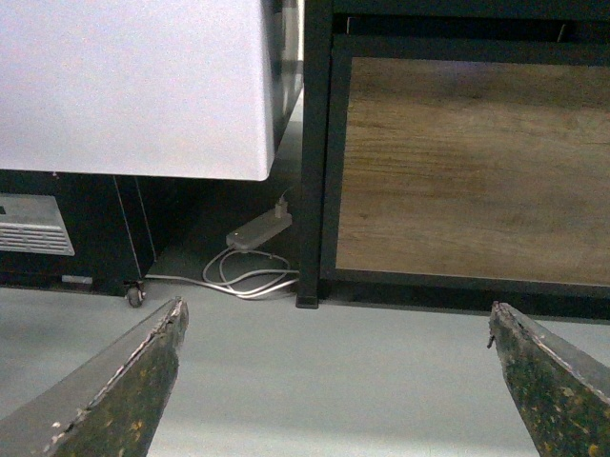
From where this photo was taken, how far away is point (540, 139), in centimetres? Number only.

61.6

What is the distance between the camera and point (369, 97), in centimetres? Number only.

60.5

Point (343, 126) — depth, in centimetres? Number only.

62.6

Relative to the camera, is point (369, 86) farther off than point (556, 238)? (yes/no)

no

Depth reading at point (546, 122), in centimetres? Number only.

60.2

